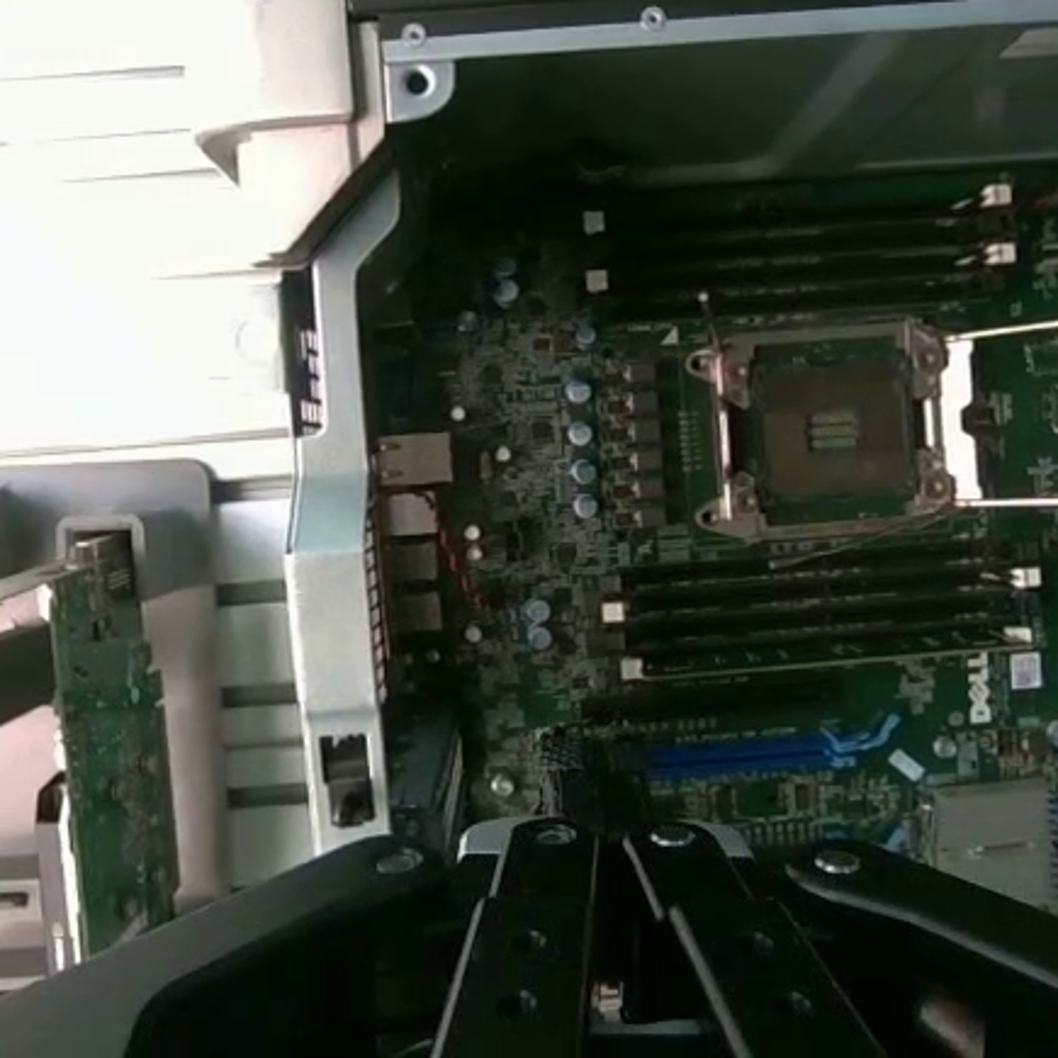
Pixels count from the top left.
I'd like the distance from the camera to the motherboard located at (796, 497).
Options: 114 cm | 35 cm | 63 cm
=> 35 cm
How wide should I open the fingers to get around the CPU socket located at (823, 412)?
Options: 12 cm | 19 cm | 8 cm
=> 8 cm
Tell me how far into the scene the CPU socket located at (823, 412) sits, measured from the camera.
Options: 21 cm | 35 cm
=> 35 cm
